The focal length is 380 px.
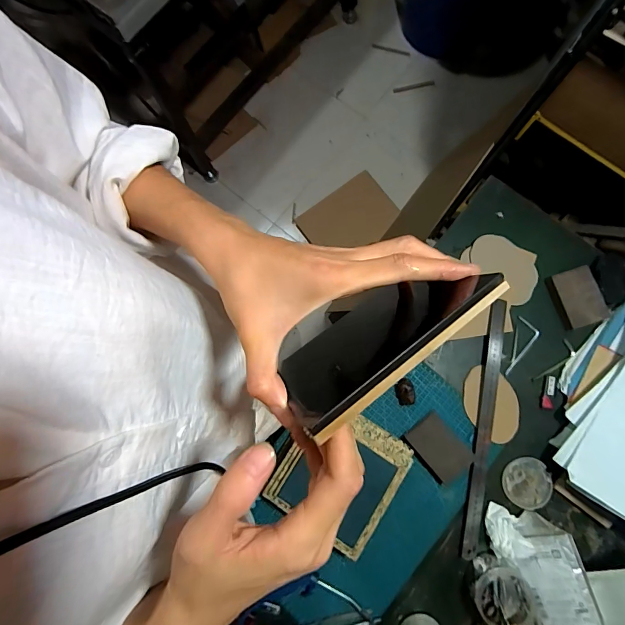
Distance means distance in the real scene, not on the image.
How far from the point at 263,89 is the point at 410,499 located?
156.9cm

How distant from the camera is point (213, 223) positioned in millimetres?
255

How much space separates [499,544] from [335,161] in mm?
1528

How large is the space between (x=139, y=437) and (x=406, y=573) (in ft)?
1.955

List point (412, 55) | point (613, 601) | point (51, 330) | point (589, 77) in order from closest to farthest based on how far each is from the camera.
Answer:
point (51, 330), point (613, 601), point (589, 77), point (412, 55)

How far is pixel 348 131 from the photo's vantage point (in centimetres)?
168.0

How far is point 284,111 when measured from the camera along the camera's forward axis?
160.3cm

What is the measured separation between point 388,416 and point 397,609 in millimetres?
302

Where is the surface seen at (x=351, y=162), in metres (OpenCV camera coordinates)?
(0.178, -0.686, 1.696)

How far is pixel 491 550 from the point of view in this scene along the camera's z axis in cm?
62.6

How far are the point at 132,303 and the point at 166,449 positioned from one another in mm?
101

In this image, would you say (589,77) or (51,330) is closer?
(51,330)

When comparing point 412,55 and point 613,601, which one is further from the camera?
point 412,55

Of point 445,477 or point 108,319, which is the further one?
point 445,477

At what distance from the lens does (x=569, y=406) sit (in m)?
0.626

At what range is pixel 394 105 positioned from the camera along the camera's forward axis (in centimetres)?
167.1

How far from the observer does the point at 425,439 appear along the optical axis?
2.091 feet

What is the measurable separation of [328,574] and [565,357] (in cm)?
54.1

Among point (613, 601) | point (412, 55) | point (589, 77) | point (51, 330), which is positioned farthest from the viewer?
point (412, 55)

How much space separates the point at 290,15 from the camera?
4.597 feet

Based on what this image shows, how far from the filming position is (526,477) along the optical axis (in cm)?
64.0

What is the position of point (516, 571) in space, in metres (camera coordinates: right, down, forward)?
(0.311, 0.393, 0.589)

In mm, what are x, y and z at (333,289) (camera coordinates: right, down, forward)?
(12, -14, 221)
